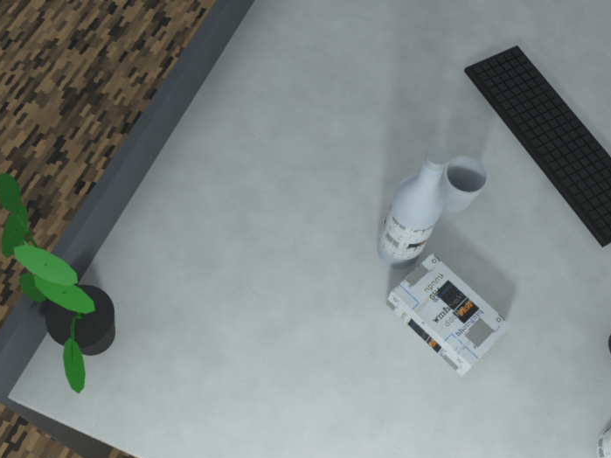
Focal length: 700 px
**Question:** What's the camera depth reading for the box located at (447, 314)? Roughly is fine. Tell me briefly.
**Answer:** About 4 ft from the camera.

**Question:** What's the camera depth reading for the bottle located at (413, 212)? Roughly is fine. Tell me briefly.
**Answer:** About 3 ft from the camera.

**Question:** What's the camera depth reading for the keyboard located at (561, 146)? Roughly is fine. Tell me briefly.
**Answer:** About 4 ft from the camera.

**Question:** What's the camera depth reading for point (549, 162)? Roughly is fine. Tell me briefly.
**Answer:** About 4 ft from the camera.

